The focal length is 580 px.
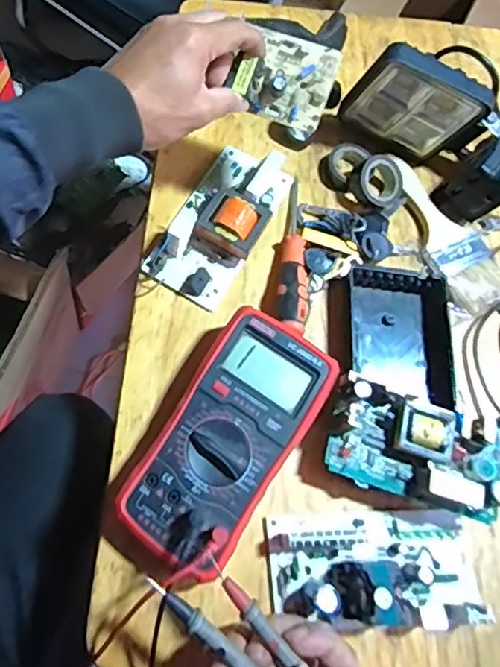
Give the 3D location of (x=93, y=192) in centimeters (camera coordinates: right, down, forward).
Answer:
(-30.0, -27.1, 105.5)

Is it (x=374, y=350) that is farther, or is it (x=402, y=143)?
(x=402, y=143)

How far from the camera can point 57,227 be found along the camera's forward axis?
1.028 meters

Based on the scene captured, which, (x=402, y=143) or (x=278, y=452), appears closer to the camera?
(x=278, y=452)

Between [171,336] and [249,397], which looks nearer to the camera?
[249,397]

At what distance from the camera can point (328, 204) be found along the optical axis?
1.865ft

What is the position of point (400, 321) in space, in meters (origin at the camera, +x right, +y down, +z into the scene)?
(0.131, -0.015, 0.543)

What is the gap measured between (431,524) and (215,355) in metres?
0.203

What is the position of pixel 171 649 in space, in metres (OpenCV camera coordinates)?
(-0.057, 0.211, 0.440)

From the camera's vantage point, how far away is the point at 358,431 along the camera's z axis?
467 mm

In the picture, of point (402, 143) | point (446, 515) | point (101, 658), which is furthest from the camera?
point (402, 143)

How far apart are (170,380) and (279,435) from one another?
103 mm

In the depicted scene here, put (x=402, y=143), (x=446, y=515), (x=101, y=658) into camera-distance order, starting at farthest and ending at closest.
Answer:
(x=402, y=143) > (x=446, y=515) > (x=101, y=658)

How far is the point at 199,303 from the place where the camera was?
515mm

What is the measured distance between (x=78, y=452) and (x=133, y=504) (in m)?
0.135

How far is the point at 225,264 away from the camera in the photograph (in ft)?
1.726

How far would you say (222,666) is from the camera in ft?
1.252

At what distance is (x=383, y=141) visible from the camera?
0.611m

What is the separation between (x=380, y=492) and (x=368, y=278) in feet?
0.570

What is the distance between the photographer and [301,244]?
53.2 centimetres

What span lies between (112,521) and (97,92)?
31.0cm

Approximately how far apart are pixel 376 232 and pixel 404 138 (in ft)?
0.390

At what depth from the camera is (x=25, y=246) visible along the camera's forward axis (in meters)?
1.023
